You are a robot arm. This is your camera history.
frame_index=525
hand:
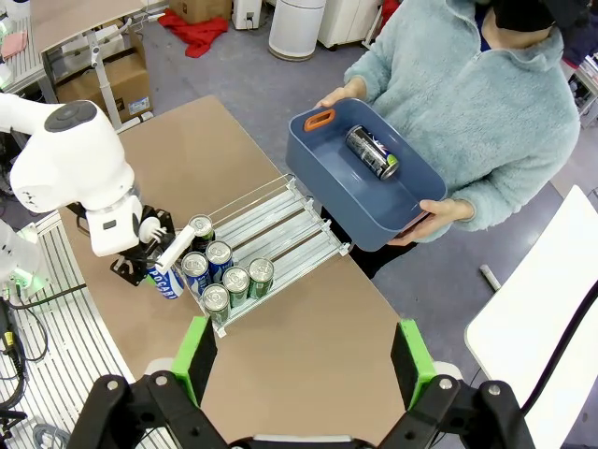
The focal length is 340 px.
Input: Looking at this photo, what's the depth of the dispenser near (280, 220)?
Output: The dispenser near (280, 220) is at a depth of 0.86 metres.
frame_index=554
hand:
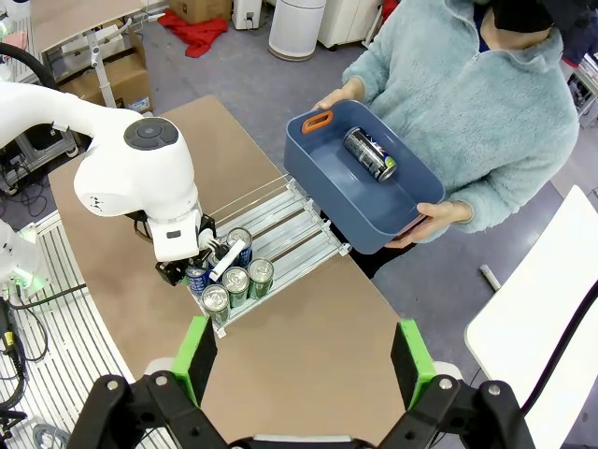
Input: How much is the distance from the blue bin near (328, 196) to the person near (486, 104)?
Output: The distance separating the blue bin near (328, 196) and the person near (486, 104) is roughly 0.35 metres.
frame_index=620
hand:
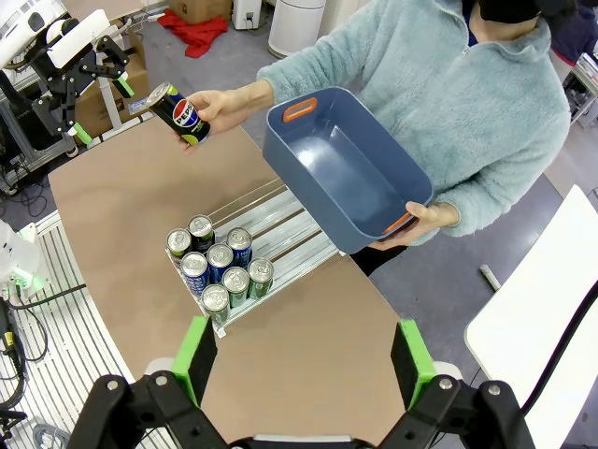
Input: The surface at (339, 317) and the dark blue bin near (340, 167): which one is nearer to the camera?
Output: Of the dark blue bin near (340, 167) and the surface at (339, 317), the one nearer the lens is the dark blue bin near (340, 167).
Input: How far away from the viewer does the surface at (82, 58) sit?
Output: In camera coordinates, the surface at (82, 58) has a depth of 0.33 metres.
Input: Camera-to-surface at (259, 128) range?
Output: The surface at (259, 128) appears at a camera distance of 2.18 metres.
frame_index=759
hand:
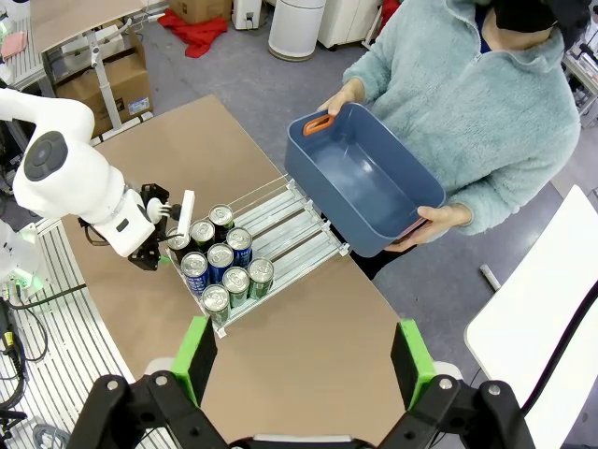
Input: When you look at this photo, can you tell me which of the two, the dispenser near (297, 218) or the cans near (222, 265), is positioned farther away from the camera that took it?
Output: For the dispenser near (297, 218) versus the cans near (222, 265), the deeper object is the dispenser.
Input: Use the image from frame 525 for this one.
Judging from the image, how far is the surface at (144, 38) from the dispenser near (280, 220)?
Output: Between the surface at (144, 38) and the dispenser near (280, 220), the distance is 2.69 metres.
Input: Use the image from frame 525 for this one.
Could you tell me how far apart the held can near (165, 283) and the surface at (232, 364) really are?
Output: The Euclidean distance from the held can near (165, 283) to the surface at (232, 364) measures 0.24 metres.
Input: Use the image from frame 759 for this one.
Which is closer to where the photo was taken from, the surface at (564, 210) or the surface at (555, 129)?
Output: The surface at (564, 210) and the surface at (555, 129) differ in depth, and the closer of them is the surface at (555, 129).
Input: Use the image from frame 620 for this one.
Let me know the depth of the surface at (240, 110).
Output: The camera is separated from the surface at (240, 110) by 0.62 metres.
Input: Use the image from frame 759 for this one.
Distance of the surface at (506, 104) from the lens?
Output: Seen from the camera, the surface at (506, 104) lies at a depth of 0.49 metres.
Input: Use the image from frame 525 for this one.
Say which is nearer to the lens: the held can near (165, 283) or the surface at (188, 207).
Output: Of the held can near (165, 283) and the surface at (188, 207), nearest the camera position is the held can near (165, 283).
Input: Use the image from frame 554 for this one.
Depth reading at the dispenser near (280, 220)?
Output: The depth of the dispenser near (280, 220) is 0.86 metres.
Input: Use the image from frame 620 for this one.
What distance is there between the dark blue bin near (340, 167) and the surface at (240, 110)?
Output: A string stretched from the dark blue bin near (340, 167) to the surface at (240, 110) would measure 0.23 metres.
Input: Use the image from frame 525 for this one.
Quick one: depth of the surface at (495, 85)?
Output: By my estimate, the surface at (495, 85) is 0.50 metres from the camera.
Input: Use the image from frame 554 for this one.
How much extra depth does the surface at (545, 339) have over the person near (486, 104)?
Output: The surface at (545, 339) is farther from the camera than the person near (486, 104) by 0.32 metres.
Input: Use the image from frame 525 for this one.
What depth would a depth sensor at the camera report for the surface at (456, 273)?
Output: The camera is separated from the surface at (456, 273) by 1.94 metres.
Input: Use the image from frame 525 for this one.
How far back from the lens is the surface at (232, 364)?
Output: The photo places the surface at (232, 364) at a depth of 0.68 metres.
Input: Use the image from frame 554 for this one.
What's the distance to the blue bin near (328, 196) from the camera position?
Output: The distance between the lens and the blue bin near (328, 196) is 0.61 metres.
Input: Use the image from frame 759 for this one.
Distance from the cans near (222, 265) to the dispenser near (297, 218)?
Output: As the crow flies, the dispenser near (297, 218) to the cans near (222, 265) is 0.29 metres.
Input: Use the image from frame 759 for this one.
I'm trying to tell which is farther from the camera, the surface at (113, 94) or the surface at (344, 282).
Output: Out of the surface at (113, 94) and the surface at (344, 282), the one further from the camera is the surface at (113, 94).
